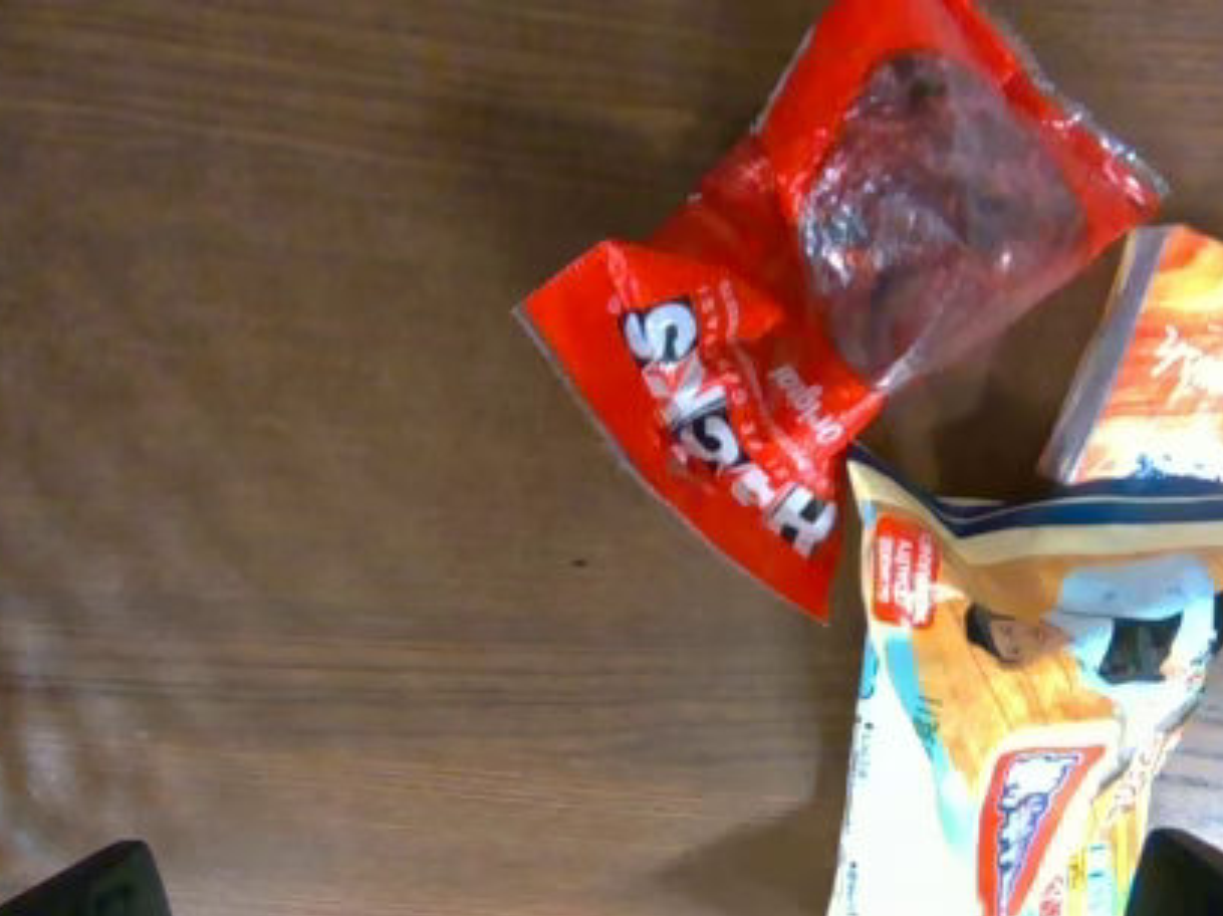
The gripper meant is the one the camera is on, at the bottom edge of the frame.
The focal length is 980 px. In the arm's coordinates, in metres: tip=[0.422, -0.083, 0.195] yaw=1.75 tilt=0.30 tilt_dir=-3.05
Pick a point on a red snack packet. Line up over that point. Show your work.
Red snack packet: pixel (926, 191)
Going straight down, the gripper lands at: (635, 551)
Gap right in the image ≈ 0.071 m
Gap up in the image ≈ 0.097 m
Image right, in the arm's axes = (cos(yaw), sin(yaw)) = (cos(1.75), sin(1.75)) = (-0.178, 0.984)
Image up, in the arm's axes = (-sin(yaw), cos(yaw)) = (-0.984, -0.178)
Move = gap right × image right + gap up × image up = 0.071 × (-0.178, 0.984) + 0.097 × (-0.984, -0.178) = (-0.108, 0.053) m
Goal = tip + move = (0.422, -0.083) + (-0.108, 0.053) = (0.314, -0.030) m
Length of the move = √((-0.108)² + 0.053²) = 0.120 m
Lined up already (within 0.02 m)? 0.120 ≥ 0.02, so no
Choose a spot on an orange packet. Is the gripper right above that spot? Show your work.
Orange packet: pixel (1218, 311)
Going straight down, the gripper lands at: (635, 551)
Gap right in the image ≈ 0.153 m
Gap up in the image ≈ 0.070 m
Image right, in the arm's axes = (cos(yaw), sin(yaw)) = (cos(1.75), sin(1.75)) = (-0.178, 0.984)
Image up, in the arm's axes = (-sin(yaw), cos(yaw)) = (-0.984, -0.178)
Move = gap right × image right + gap up × image up = 0.153 × (-0.178, 0.984) + 0.070 × (-0.984, -0.178) = (-0.096, 0.138) m
Goal = tip + move = (0.422, -0.083) + (-0.096, 0.138) = (0.326, 0.055) m
Length of the move = √((-0.096)² + 0.138²) = 0.168 m
Lined up (within 0.02 m)? 0.168 ≥ 0.02, so no
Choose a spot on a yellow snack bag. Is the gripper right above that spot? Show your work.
Yellow snack bag: pixel (1058, 607)
Going straight down, the gripper lands at: (635, 551)
Gap right in the image ≈ 0.107 m
Gap up in the image ≈ -0.005 m
Image right, in the arm's axes = (cos(yaw), sin(yaw)) = (cos(1.75), sin(1.75)) = (-0.178, 0.984)
Image up, in the arm's axes = (-sin(yaw), cos(yaw)) = (-0.984, -0.178)
Move = gap right × image right + gap up × image up = 0.107 × (-0.178, 0.984) + (-0.005) × (-0.984, -0.178) = (-0.014, 0.106) m
Goal = tip + move = (0.422, -0.083) + (-0.014, 0.106) = (0.408, 0.023) m
Length of the move = √((-0.014)² + 0.106²) = 0.107 m
Lined up (within 0.02 m)? 0.107 ≥ 0.02, so no
